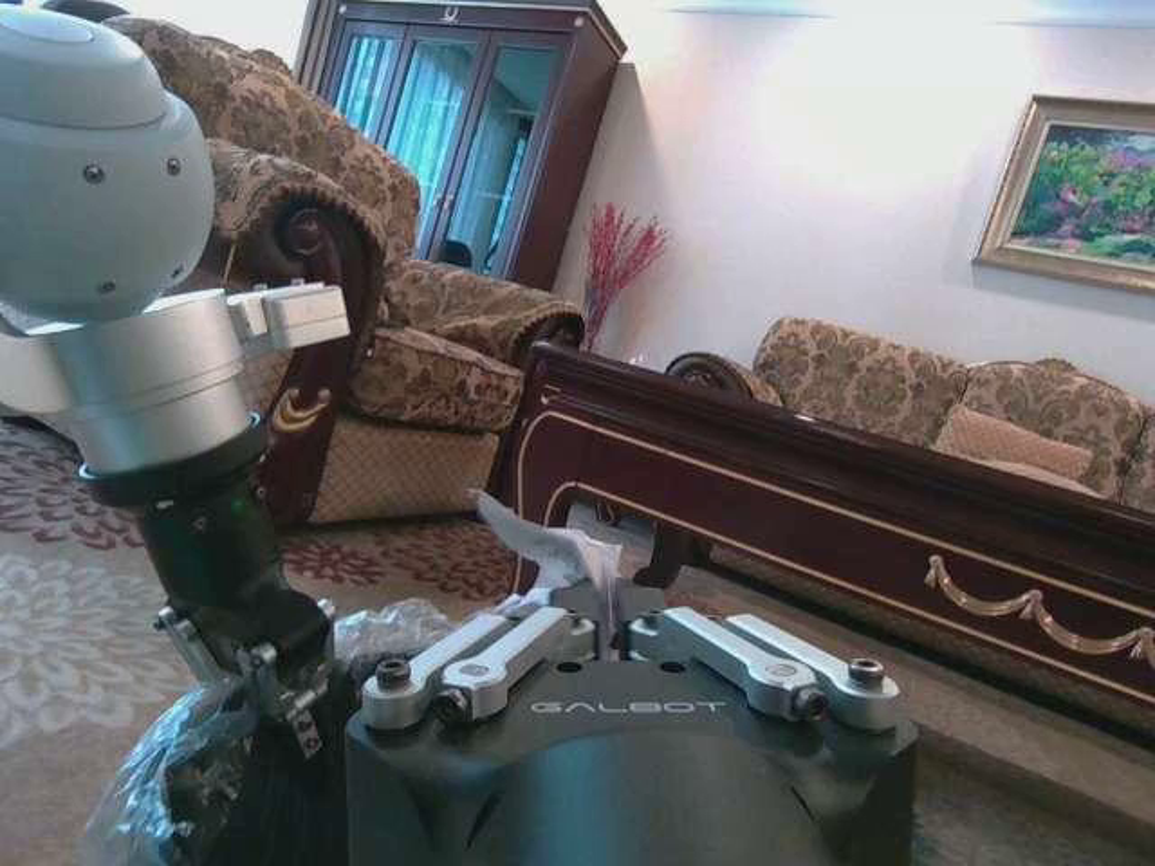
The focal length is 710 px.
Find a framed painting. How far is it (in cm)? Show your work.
Position in the image: (1072, 215)
Edge pixels: (1065, 276), (1093, 100)
Size in pixels = sqrt((1093 - 1065)**2 + (276 - 100)**2) = 178 px
Real size ~ 66.1 cm
Depth = focal length * real size / size in pixels = 710 * 66.1 / 178 = 263.7 cm
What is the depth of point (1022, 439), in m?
2.35
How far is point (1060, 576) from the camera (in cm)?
82.3
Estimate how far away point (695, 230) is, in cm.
326.1
